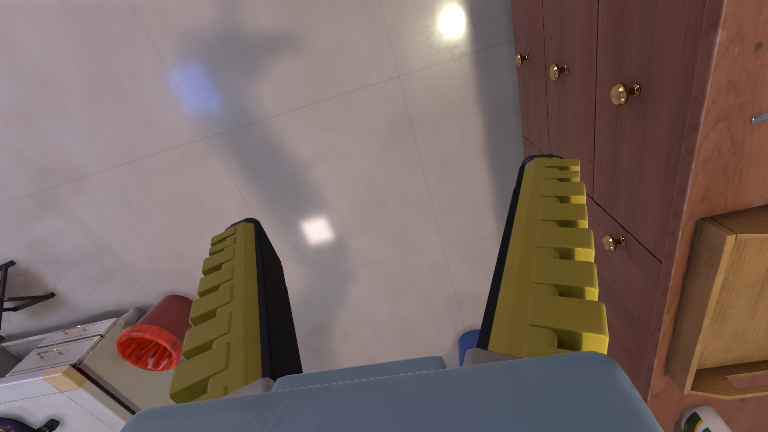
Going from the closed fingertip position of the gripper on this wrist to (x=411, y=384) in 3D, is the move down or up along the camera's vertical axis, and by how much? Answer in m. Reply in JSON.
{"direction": "down", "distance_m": 0.024}

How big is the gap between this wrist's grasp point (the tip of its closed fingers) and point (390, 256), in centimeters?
138.3

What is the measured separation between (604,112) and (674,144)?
0.574 ft

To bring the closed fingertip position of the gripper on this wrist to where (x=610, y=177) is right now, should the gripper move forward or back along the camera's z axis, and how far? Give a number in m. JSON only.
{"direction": "forward", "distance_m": 0.493}

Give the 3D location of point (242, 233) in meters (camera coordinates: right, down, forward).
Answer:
(-0.055, 0.007, 0.129)

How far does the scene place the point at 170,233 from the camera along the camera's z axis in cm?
147.5

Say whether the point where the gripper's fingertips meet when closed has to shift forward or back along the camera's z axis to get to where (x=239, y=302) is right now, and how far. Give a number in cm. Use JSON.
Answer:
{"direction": "back", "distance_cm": 4.8}

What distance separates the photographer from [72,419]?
142.5cm

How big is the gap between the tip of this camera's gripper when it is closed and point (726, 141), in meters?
0.492

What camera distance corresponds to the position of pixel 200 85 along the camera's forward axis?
114.2 cm

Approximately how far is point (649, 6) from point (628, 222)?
35.3cm

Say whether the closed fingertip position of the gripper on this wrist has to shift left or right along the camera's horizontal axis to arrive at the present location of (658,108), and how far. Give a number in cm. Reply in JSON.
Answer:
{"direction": "right", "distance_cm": 38.5}

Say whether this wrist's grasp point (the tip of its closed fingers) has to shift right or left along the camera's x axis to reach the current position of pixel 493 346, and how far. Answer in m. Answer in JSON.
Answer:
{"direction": "right", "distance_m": 0.019}

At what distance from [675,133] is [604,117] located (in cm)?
17.5

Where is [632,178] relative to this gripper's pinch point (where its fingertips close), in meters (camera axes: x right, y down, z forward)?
(0.424, -0.065, 0.423)

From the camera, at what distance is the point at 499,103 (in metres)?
1.148

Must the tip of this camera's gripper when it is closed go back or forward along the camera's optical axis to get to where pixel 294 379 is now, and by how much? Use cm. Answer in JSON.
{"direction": "back", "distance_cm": 8.1}

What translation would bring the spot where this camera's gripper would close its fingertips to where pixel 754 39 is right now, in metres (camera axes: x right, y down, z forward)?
(0.381, -0.183, 0.200)

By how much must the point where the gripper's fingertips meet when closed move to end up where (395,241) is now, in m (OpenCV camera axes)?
(0.049, 0.113, 1.326)

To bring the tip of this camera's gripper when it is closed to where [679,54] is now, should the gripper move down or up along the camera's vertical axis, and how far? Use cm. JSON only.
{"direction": "up", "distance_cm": 20.0}
